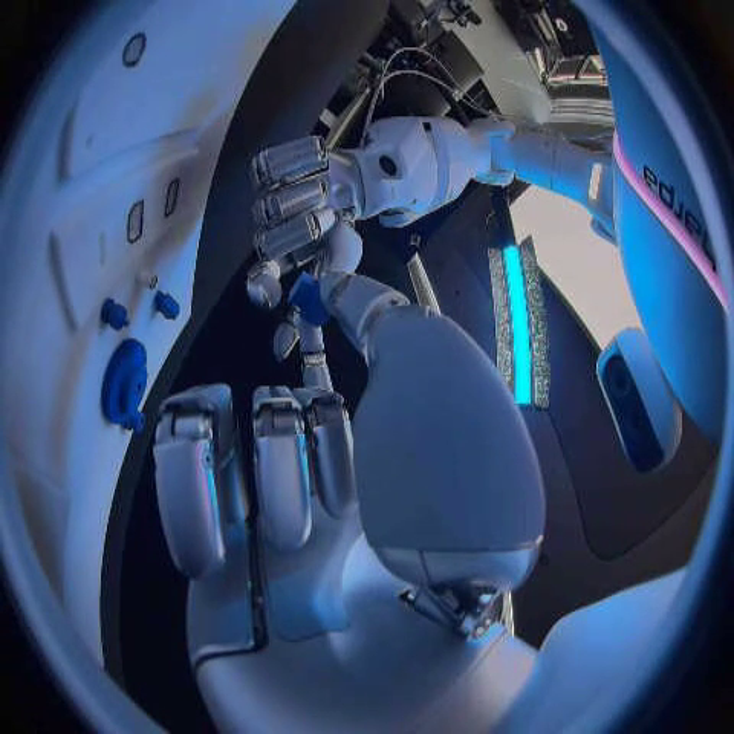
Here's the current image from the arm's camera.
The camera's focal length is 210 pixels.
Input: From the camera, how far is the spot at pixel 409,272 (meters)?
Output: 2.744
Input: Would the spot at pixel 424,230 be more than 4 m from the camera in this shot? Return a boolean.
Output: False
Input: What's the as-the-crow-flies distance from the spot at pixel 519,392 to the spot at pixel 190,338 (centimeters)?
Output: 72.3
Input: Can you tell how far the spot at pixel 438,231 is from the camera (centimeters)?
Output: 247.0
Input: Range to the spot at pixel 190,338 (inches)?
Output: 11.5
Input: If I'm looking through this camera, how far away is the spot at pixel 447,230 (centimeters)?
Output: 233.2
